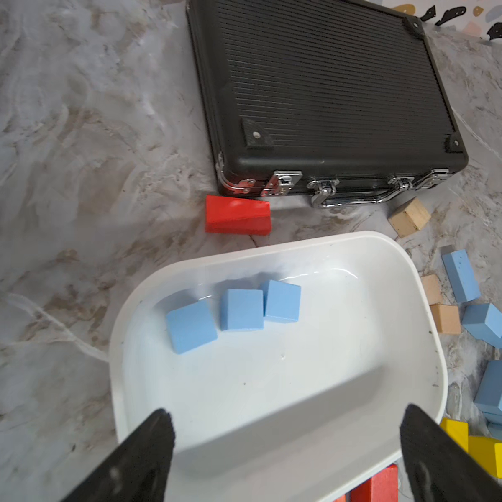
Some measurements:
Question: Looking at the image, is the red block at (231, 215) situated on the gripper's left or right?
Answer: Left

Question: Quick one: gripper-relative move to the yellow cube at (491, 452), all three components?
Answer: Right: 213 millimetres, down: 213 millimetres and forward: 114 millimetres

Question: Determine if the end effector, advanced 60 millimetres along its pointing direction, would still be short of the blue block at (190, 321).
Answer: Yes

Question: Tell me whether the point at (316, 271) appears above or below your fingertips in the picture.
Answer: Above

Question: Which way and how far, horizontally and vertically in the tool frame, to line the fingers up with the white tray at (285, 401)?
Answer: Left: 2 millimetres and down: 127 millimetres

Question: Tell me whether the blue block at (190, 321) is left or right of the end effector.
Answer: Left

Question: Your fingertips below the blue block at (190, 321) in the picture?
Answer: Yes

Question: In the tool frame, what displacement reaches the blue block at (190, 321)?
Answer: Left: 71 millimetres, down: 43 millimetres and forward: 102 millimetres

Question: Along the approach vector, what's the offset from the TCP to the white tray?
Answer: About 104 millimetres

